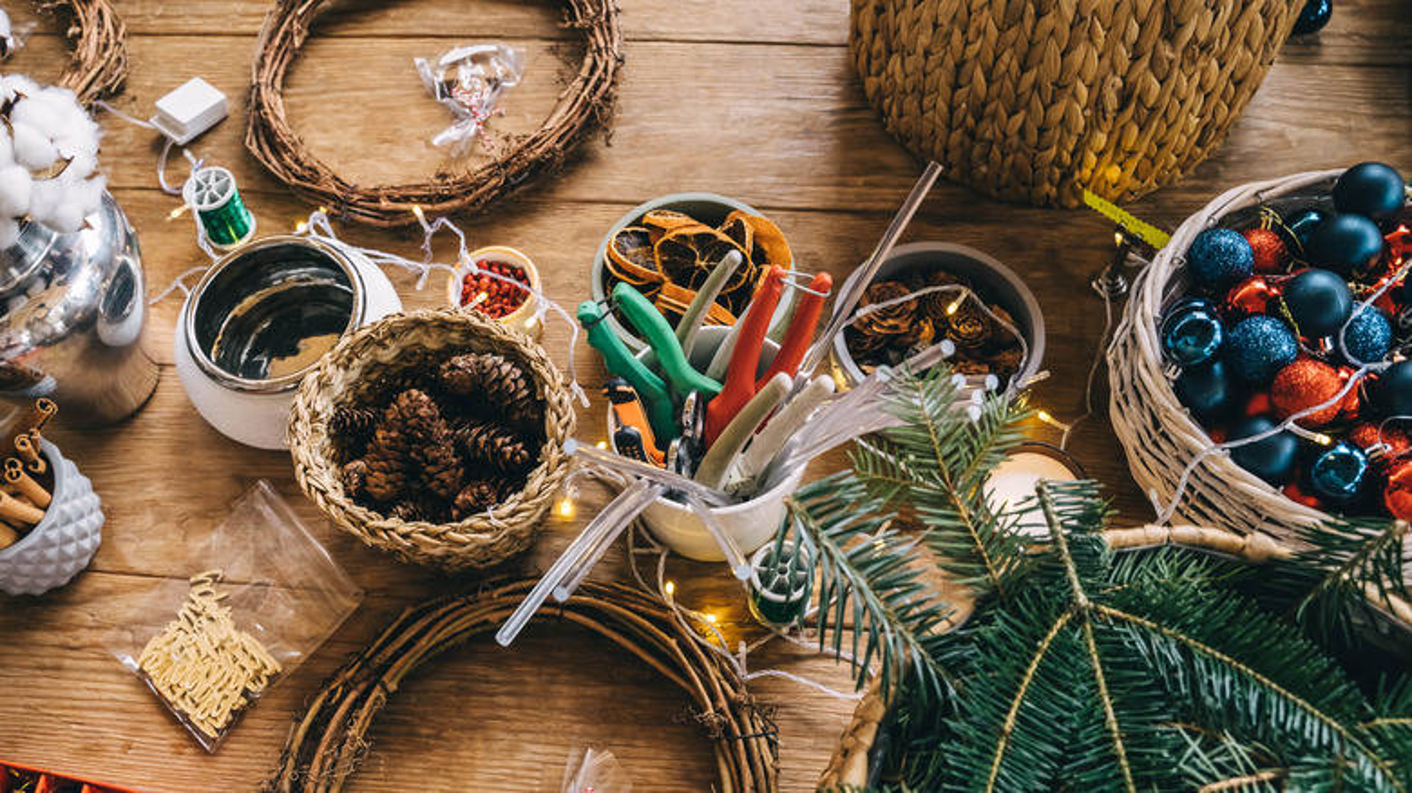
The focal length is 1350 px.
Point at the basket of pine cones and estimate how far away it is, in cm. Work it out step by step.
Position in the image: (433, 437)
Opposite edges: (292, 415), (567, 458)
Size in the image = √((567 - 292)² + (458 - 415)²) = 278 px
Real size ≈ 15.5 cm
Depth = focal length × real size / size in the image = 1350 × 15.5 / 278 = 75.3 cm
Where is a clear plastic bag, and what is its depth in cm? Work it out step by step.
Position in the image: (236, 618)
Opposite edges: (160, 697), (312, 535)
Size in the image = √((312 - 160)² + (697 - 535)²) = 222 px
Real size ≈ 13.3 cm
Depth = focal length × real size / size in the image = 1350 × 13.3 / 222 = 80.9 cm
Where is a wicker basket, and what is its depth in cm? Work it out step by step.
Position in the image: (1166, 417)
Opposite edges: (1188, 221), (1195, 522)
Size in the image = √((1195 - 1188)² + (522 - 221)²) = 301 px
Real size ≈ 16.7 cm
Depth = focal length × real size / size in the image = 1350 × 16.7 / 301 = 74.9 cm
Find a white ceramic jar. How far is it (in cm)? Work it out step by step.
Position in the image: (270, 328)
Opposite edges: (194, 404), (350, 250)
Size in the image = √((350 - 194)² + (404 - 250)²) = 219 px
Real size ≈ 13.3 cm
Depth = focal length × real size / size in the image = 1350 × 13.3 / 219 = 82.0 cm
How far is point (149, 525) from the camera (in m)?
0.844
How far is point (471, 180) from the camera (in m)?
0.905
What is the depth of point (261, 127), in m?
0.938
